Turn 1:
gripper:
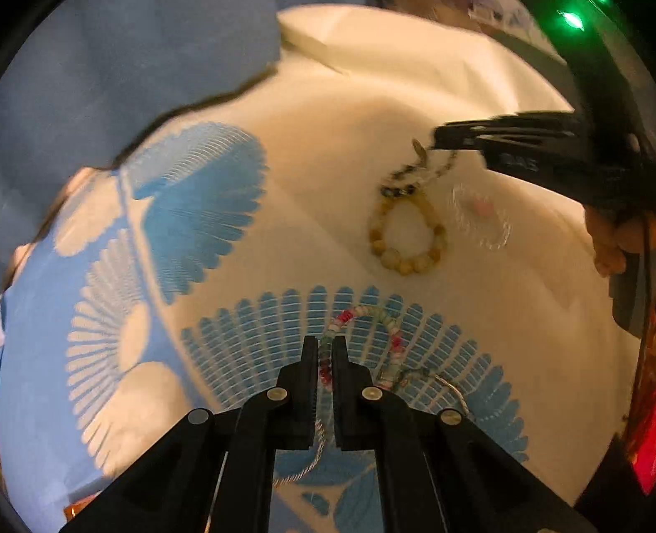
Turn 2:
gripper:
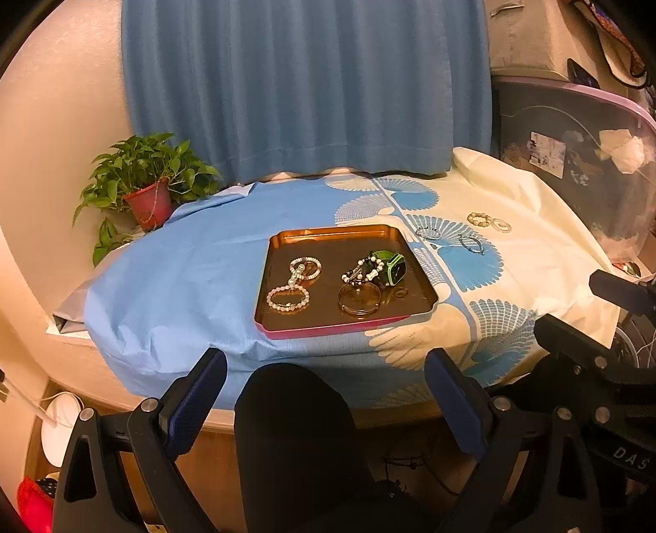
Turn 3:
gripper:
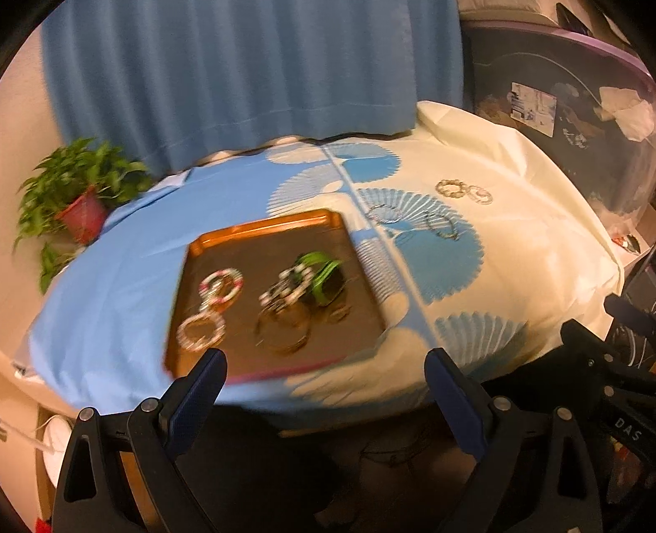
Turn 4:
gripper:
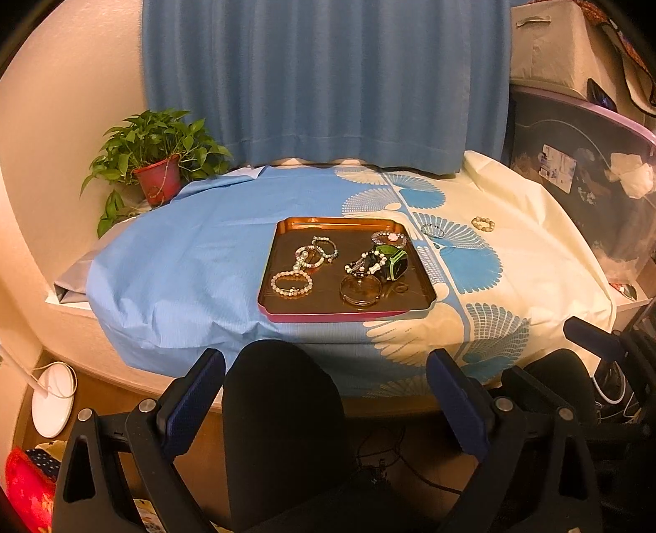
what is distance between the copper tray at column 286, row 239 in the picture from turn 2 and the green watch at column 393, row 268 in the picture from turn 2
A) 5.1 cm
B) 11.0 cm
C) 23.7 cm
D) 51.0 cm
C
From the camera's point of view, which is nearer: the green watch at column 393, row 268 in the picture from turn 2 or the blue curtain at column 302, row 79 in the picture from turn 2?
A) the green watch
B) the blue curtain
A
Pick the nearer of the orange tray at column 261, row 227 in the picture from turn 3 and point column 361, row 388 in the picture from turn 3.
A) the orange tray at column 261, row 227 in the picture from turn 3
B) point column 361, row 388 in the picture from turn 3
B
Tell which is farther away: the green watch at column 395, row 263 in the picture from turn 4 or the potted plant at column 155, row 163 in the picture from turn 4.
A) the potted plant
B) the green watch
A
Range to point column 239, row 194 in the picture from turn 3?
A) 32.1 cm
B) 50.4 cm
B
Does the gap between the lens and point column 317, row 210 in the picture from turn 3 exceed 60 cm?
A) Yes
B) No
B
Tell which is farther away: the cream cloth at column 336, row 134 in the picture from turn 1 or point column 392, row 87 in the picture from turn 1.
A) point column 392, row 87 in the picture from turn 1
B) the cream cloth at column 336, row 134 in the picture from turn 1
A
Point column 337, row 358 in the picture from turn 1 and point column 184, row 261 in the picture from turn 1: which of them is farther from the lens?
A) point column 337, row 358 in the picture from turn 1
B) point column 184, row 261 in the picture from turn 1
B
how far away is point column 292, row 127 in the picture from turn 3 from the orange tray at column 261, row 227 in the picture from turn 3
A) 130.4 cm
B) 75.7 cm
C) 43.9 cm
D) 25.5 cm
C
